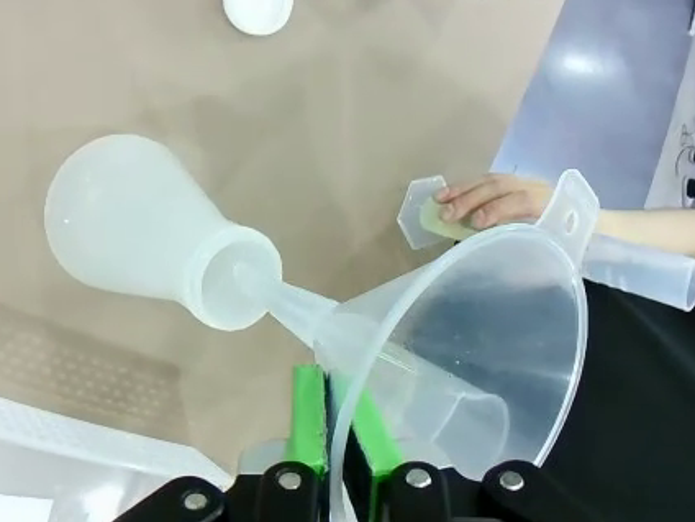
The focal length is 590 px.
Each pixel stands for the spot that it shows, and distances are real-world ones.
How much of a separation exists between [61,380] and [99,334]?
0.143 ft

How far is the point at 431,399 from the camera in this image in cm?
18.0

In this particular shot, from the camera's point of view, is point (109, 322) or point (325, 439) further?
point (109, 322)

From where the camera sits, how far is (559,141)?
240.7 centimetres

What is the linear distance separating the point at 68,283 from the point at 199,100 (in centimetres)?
15.6

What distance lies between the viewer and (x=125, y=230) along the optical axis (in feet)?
0.985

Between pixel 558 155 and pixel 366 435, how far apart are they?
8.280 ft

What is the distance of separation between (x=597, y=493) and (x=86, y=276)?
1.489ft

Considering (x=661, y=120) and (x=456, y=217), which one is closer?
(x=456, y=217)

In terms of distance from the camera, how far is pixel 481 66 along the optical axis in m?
0.586

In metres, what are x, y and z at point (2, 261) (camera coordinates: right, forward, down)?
(-0.219, 0.335, 0.001)

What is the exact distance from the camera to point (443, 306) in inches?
7.15

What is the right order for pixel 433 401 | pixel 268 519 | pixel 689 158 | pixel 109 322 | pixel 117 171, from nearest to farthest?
pixel 268 519 < pixel 433 401 < pixel 117 171 < pixel 109 322 < pixel 689 158

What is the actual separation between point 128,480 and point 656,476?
0.448m

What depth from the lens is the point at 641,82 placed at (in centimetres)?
289.8

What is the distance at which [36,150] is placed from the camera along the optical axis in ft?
1.090

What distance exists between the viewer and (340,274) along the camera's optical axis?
532 millimetres

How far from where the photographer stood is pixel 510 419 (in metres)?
0.175

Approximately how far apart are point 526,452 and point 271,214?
1.086 feet

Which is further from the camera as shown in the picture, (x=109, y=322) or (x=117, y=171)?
(x=109, y=322)

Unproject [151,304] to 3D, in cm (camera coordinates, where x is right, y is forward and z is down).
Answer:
(-14.2, 41.6, 3.2)

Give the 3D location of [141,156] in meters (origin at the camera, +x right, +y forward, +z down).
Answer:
(-0.128, 0.352, -0.065)

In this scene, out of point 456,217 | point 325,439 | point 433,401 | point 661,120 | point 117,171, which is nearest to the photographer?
point 325,439
